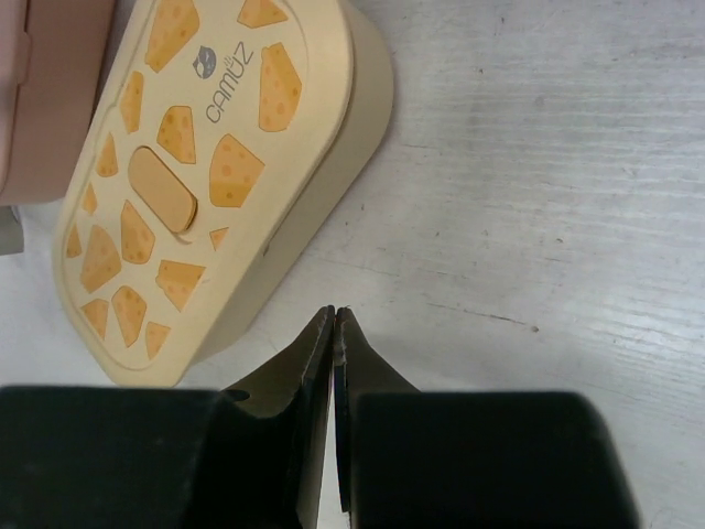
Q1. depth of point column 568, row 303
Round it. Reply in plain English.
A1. The range from the camera to point column 568, row 303 is 0.16 metres.

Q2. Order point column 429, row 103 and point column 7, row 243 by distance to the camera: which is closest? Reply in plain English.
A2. Looking at point column 429, row 103 and point column 7, row 243, the camera sits closer to point column 429, row 103.

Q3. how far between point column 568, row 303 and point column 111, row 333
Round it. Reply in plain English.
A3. The distance of point column 568, row 303 from point column 111, row 333 is about 0.19 metres.

